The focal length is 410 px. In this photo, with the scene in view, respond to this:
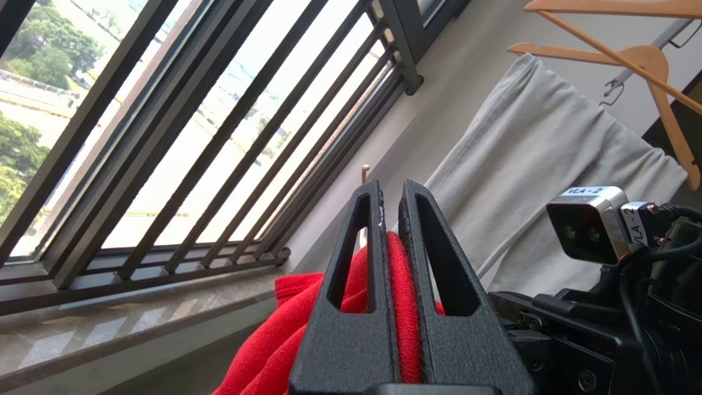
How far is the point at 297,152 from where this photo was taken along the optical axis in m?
1.08

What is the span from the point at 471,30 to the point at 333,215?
2.458 feet

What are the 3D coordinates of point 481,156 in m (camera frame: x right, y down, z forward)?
(0.258, -0.080, 0.799)

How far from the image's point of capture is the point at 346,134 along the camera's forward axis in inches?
48.80

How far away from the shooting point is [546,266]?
76.7cm

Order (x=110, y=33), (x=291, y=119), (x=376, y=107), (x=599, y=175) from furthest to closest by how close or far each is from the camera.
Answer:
(x=376, y=107), (x=291, y=119), (x=599, y=175), (x=110, y=33)

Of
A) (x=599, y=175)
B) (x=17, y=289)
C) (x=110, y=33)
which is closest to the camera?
(x=110, y=33)

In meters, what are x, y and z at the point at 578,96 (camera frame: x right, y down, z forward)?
(0.437, -0.194, 0.776)

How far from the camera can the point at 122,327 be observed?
30.03 inches

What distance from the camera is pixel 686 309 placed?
238 millimetres

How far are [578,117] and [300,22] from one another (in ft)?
1.80

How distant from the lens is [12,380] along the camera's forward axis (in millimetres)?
569

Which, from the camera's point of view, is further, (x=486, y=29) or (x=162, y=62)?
(x=486, y=29)

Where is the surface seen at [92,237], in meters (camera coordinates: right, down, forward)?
(-0.415, 0.064, 0.649)

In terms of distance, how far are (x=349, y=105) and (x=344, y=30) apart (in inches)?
10.52

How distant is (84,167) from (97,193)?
5.7 centimetres

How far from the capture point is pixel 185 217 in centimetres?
89.7

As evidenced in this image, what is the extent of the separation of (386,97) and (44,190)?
3.162ft

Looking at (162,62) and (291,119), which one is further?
(291,119)

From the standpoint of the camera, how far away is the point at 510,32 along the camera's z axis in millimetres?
1266

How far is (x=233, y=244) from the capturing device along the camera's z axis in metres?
1.15

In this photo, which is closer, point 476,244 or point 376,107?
point 476,244

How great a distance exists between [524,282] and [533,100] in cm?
35.5
